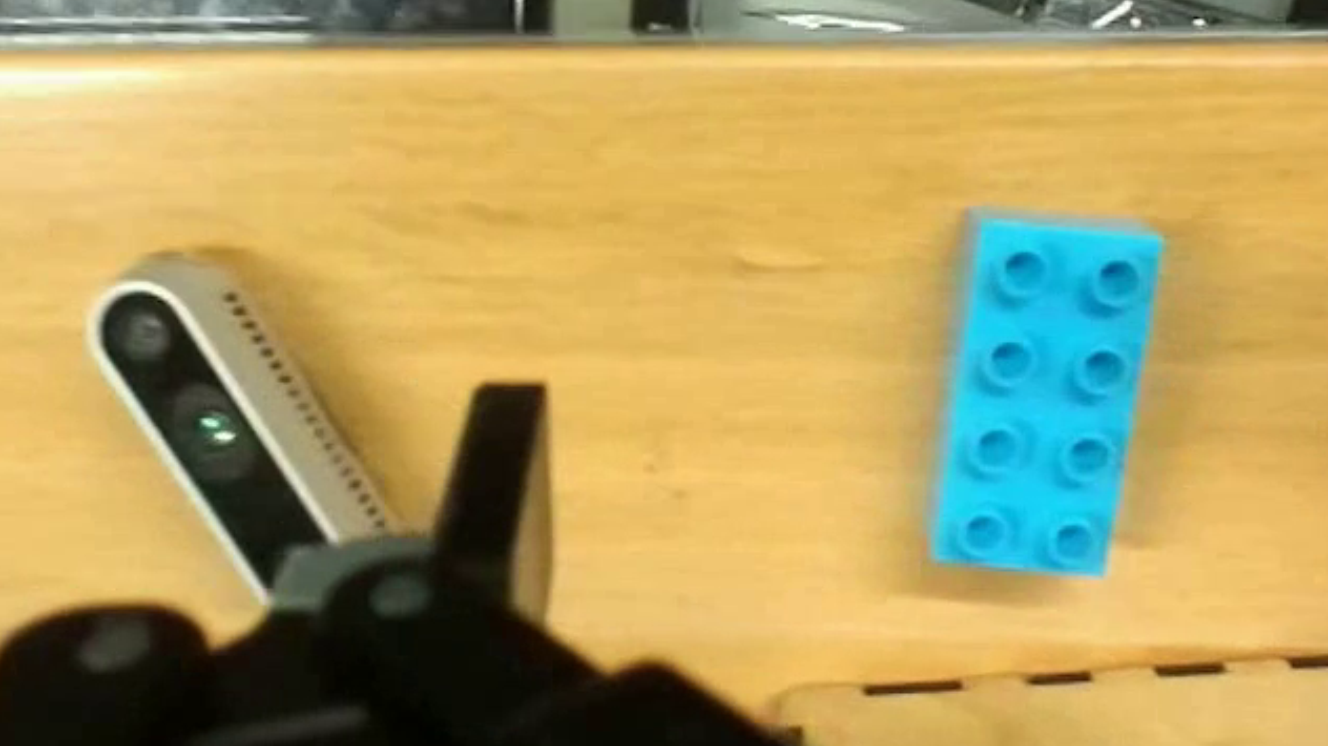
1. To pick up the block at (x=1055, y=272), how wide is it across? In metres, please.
0.036 metres
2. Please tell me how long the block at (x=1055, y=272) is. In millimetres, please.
71 millimetres
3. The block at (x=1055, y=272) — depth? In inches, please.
11.6 inches
